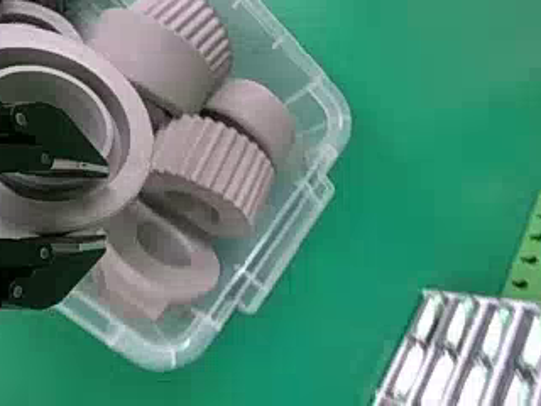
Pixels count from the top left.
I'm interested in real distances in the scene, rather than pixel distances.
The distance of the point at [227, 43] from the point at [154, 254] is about twenty centimetres.
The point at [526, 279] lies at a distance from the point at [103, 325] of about sixty-six centimetres.
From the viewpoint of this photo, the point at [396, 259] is fifty-four centimetres away.
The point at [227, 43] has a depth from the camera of thirty-four centimetres.
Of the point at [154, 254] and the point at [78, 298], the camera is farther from the point at [154, 254].
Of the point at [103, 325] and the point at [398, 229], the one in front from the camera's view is the point at [103, 325].
